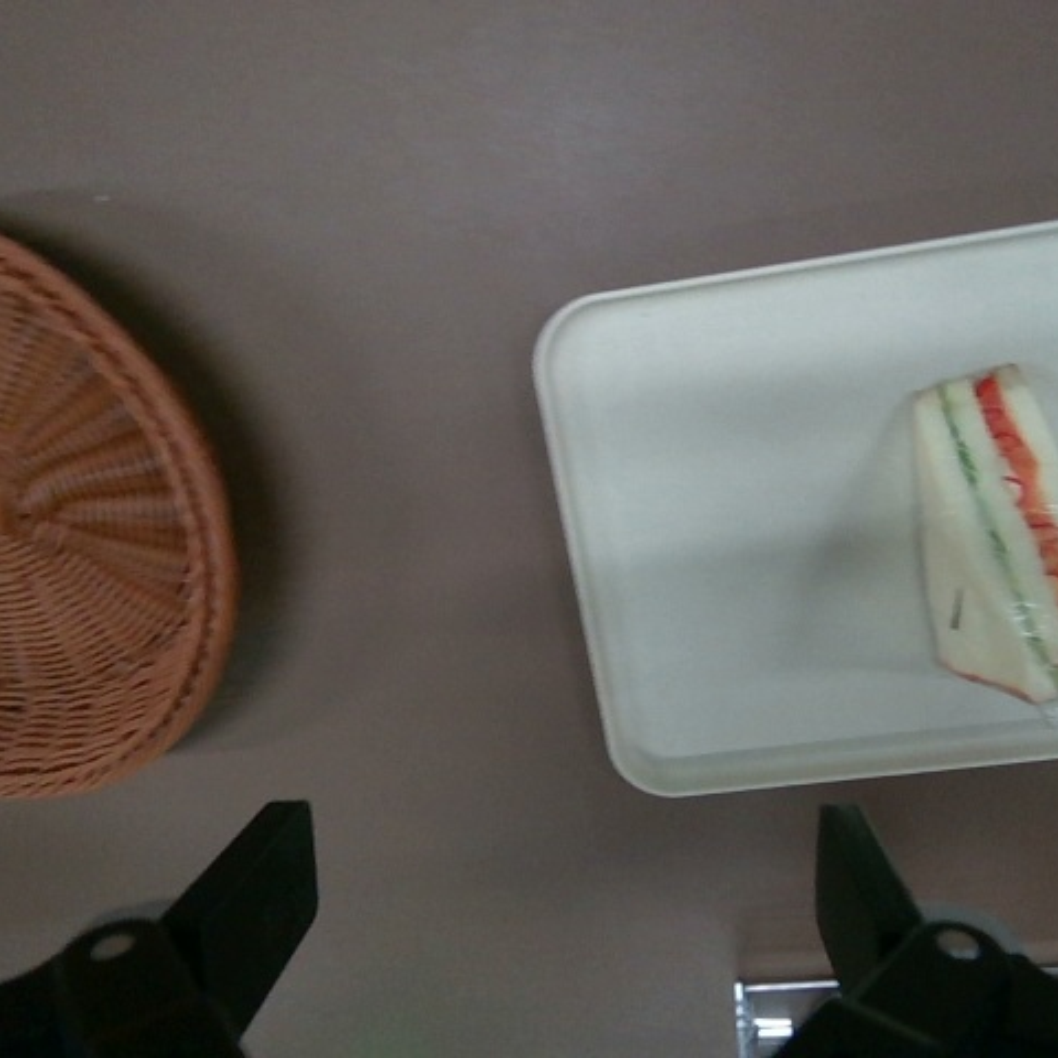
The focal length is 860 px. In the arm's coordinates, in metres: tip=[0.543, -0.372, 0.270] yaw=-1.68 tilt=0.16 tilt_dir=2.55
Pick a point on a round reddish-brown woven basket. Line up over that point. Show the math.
Round reddish-brown woven basket: pixel (80, 549)
Going straight down, the gripper lands at: (648, 482)
Offset right in the image ≈ -0.288 m
Offset up in the image ≈ -0.033 m
Image right, in the arm's axes = (cos(yaw), sin(yaw)) = (cos(-1.68), sin(-1.68)) = (-0.109, -0.994)
Image up, in the arm's axes = (-sin(yaw), cos(yaw)) = (0.994, -0.109)
Move = offset right · image right + offset up · image up = -0.288 · (-0.109, -0.994) + (-0.033) · (0.994, -0.109) = (-0.001, 0.290) m
Goal = tip + move = (0.543, -0.372) + (-0.001, 0.290) = (0.542, -0.082) m
Distance to move = √((-0.001)² + 0.290²) = 0.290 m
Lined up before the move (within 0.02 m)? 0.290 ≥ 0.02, so no
